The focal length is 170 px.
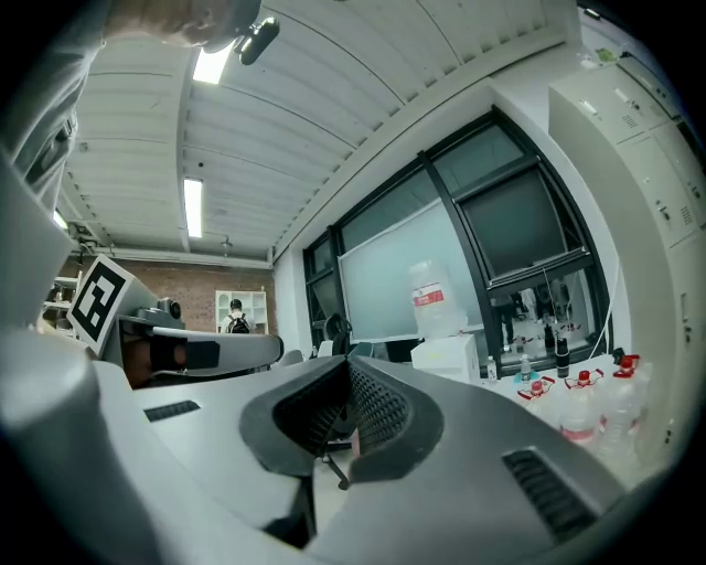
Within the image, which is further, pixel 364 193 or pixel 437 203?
pixel 364 193

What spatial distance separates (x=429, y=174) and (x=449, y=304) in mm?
1341

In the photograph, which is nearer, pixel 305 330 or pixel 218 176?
pixel 218 176

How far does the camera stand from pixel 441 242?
4.633ft

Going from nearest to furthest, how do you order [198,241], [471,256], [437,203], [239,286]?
[471,256]
[437,203]
[198,241]
[239,286]

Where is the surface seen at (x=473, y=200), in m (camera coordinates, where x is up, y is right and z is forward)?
(0.675, 1.074, 1.185)

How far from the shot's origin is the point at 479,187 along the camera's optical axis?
106.6cm

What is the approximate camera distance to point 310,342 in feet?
9.305

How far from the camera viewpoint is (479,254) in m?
1.120

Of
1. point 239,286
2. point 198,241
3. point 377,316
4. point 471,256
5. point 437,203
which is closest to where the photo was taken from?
point 471,256

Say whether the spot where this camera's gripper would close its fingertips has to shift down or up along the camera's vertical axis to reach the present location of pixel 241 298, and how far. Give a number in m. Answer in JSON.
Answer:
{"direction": "down", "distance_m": 0.372}

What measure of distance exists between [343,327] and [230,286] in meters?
3.173

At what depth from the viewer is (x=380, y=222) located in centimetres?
205.6

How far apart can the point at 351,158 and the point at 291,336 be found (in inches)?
118.09

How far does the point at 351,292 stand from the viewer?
2.292 meters

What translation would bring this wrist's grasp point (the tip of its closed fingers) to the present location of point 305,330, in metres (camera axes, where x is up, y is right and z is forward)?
(-0.899, -0.818, 2.738)

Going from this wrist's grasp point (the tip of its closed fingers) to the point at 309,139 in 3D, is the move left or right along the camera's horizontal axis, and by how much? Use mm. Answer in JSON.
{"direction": "left", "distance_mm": 434}

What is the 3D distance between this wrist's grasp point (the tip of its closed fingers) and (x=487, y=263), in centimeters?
154.7

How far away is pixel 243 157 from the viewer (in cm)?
140.8

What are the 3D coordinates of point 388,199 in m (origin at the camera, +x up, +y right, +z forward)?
(0.989, 0.477, 1.961)

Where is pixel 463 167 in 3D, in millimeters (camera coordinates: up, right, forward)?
(1085, 1109, 1272)

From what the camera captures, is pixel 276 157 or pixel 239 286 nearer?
pixel 276 157

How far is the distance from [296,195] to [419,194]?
1.687 m

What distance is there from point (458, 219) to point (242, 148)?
7.335 feet

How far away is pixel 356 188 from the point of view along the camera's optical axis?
1.941 m

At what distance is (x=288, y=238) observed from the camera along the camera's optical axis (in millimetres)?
3049

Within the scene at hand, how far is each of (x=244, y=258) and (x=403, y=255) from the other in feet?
10.891
